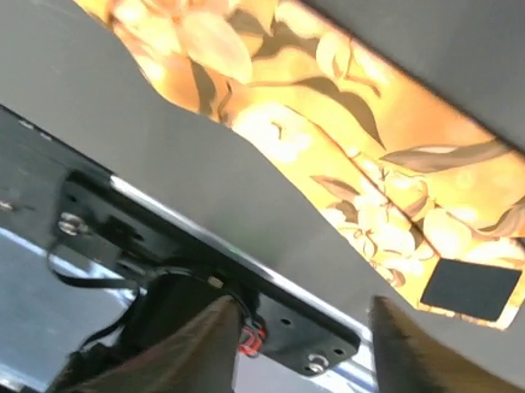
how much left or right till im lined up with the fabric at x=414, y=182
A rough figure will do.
Right 44 mm.

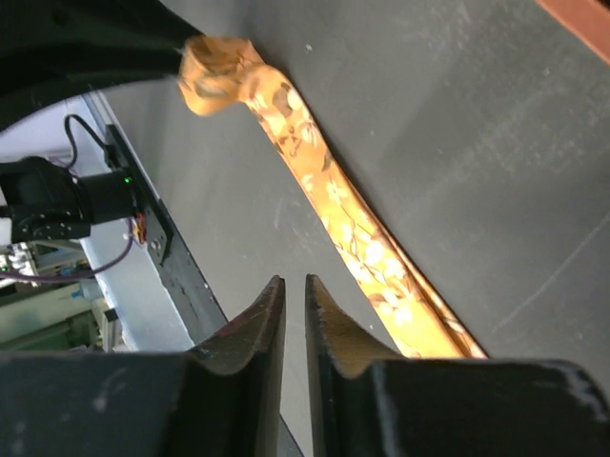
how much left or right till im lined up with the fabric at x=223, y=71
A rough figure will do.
Left 44 mm.

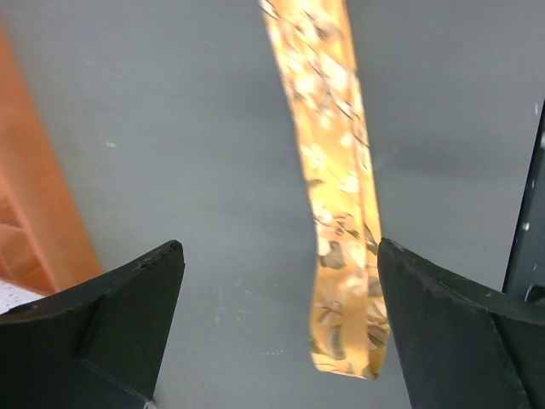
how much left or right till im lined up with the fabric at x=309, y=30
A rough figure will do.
Right 15 mm.

